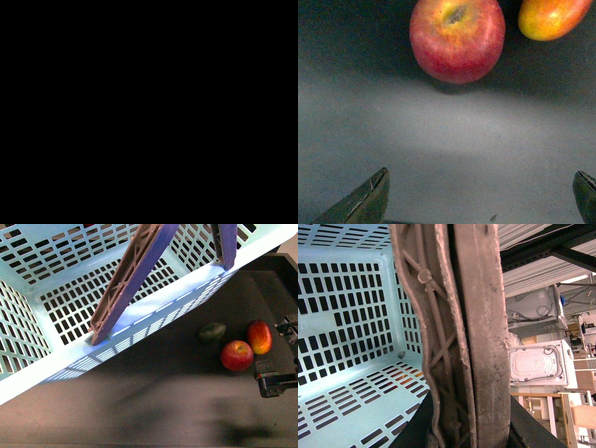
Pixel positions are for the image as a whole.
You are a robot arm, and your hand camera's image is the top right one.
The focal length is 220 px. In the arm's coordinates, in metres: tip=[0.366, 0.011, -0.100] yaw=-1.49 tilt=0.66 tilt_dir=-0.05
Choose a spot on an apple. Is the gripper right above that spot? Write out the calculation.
Apple: pixel (456, 32)
Spot straight below the gripper: (457, 165)
Gap right in the picture: about -0.009 m
Gap up in the picture: about 0.095 m
Picture right, in the arm's axes = (cos(yaw), sin(yaw)) = (cos(-1.49), sin(-1.49)) = (0.081, -0.997)
Picture up, in the arm's axes = (-sin(yaw), cos(yaw)) = (0.997, 0.081)
Move = gap right * picture right + gap up * picture up = -0.009 * (0.081, -0.997) + 0.095 * (0.997, 0.081) = (0.094, 0.017) m
New position = tip + move = (0.366, 0.011) + (0.094, 0.017) = (0.460, 0.028) m
Distance to move = sqrt(0.094^2 + 0.017^2) = 0.096 m
Lined up (within 0.02 m)? 0.096 >= 0.02, so no
